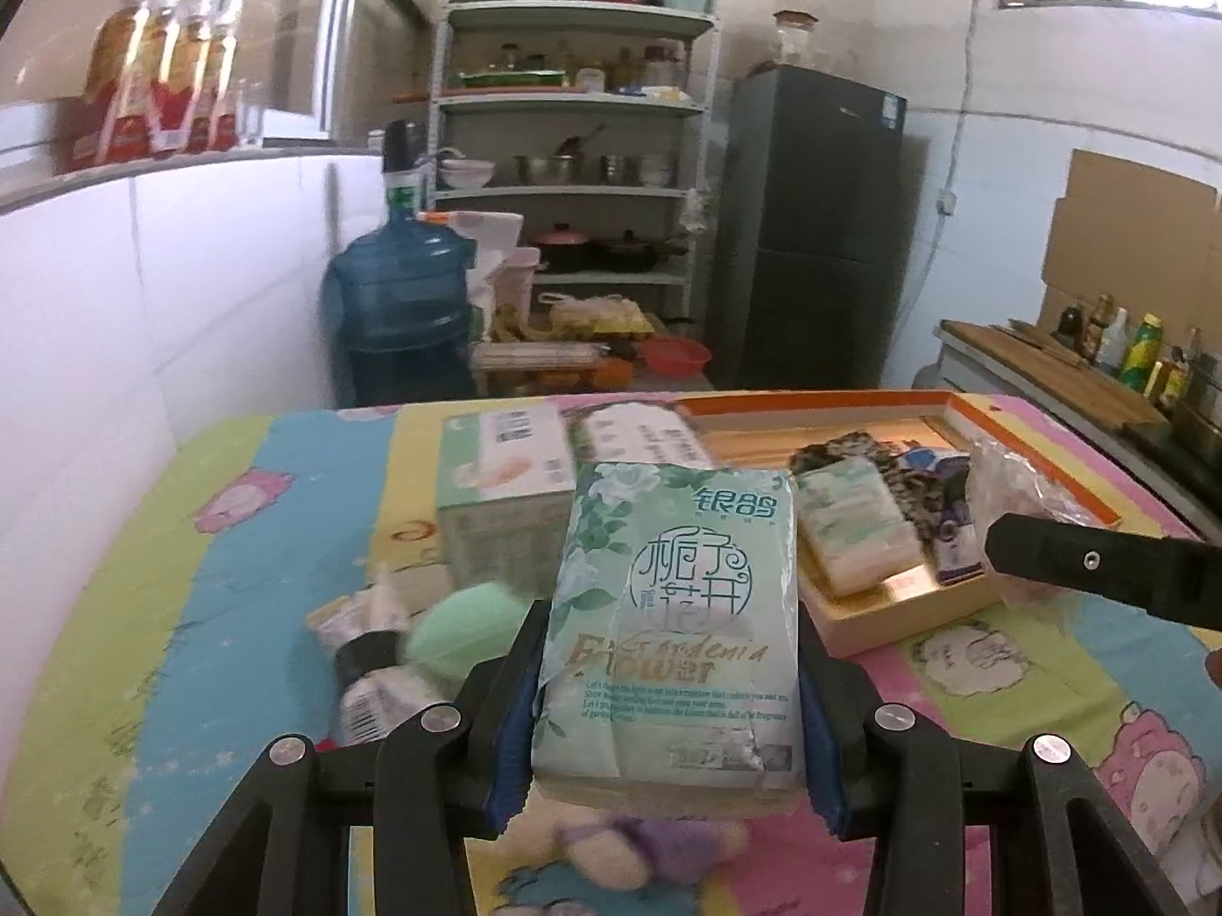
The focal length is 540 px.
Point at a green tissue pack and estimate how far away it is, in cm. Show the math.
Location: (675, 620)
Endpoints: (546, 637), (797, 642)
Apparent size = √((797 - 546)² + (642 - 637)²) = 251 px
Real size ≈ 4.7 cm
Depth = focal length · real size / apparent size = 540 · 4.7 / 251 = 10.1 cm
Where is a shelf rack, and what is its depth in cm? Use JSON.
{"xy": [579, 138], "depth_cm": 185.9}
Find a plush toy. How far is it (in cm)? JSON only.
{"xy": [649, 839], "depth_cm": 14.4}
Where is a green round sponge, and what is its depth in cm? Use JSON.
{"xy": [465, 629], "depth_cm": 18.8}
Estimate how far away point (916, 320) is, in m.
2.047
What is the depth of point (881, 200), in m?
1.807
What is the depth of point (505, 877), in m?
0.143
